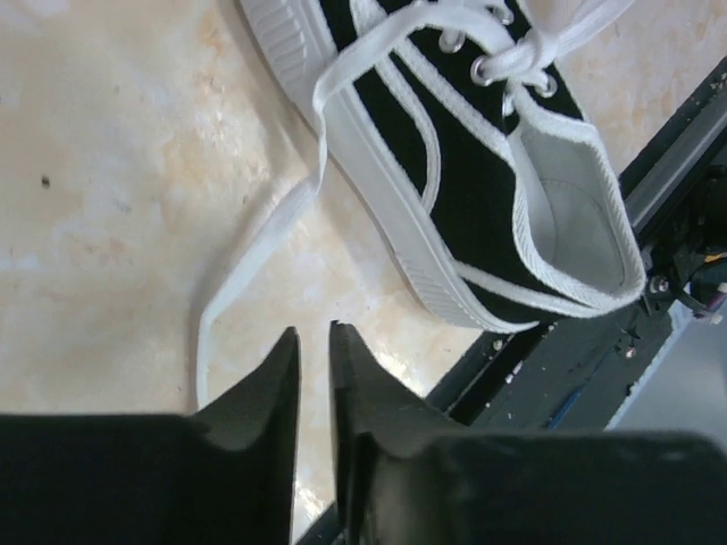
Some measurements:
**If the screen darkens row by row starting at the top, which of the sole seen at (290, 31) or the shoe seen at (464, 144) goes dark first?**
the sole

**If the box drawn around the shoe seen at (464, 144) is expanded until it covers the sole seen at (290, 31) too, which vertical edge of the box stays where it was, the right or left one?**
right

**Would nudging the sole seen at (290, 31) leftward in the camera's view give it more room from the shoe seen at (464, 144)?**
yes

